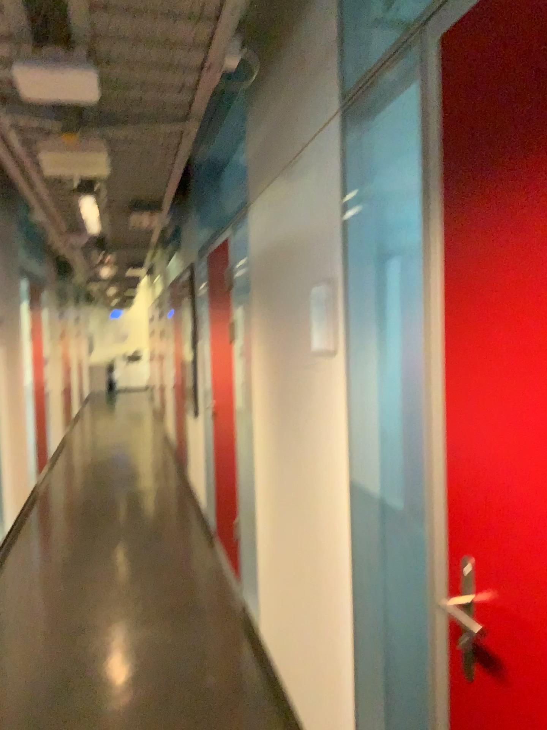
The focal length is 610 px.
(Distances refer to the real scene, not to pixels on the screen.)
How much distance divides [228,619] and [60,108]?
259 centimetres

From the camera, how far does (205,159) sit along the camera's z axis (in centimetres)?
491

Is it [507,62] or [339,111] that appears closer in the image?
[507,62]

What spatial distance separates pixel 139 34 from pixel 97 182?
1.34m

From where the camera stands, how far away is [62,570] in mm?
3979

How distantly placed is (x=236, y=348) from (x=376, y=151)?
190cm

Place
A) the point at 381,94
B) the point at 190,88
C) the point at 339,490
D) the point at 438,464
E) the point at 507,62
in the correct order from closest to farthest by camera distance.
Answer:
the point at 507,62
the point at 438,464
the point at 381,94
the point at 339,490
the point at 190,88

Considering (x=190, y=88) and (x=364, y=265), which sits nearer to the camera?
(x=364, y=265)

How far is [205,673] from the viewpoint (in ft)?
8.99

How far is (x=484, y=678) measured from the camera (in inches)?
42.4

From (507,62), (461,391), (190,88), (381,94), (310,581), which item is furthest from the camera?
(310,581)

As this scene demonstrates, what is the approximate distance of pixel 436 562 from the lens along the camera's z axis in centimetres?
126

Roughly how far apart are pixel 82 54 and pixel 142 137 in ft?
2.27

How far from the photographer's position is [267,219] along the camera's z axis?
2568 millimetres

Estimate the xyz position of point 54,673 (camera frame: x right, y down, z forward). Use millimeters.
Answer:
(-1000, 1447, 2785)

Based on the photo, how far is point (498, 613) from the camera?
1.03 meters

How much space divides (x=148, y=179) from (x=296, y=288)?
4.12 feet

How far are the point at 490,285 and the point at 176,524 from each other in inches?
168

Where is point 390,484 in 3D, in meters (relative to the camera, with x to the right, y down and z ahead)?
(0.33, 0.35, 1.68)

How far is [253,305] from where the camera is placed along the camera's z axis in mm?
2898

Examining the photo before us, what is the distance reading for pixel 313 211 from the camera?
1.93m

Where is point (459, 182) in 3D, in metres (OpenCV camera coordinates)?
(0.34, -0.32, 1.10)

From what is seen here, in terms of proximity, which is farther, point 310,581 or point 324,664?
point 310,581
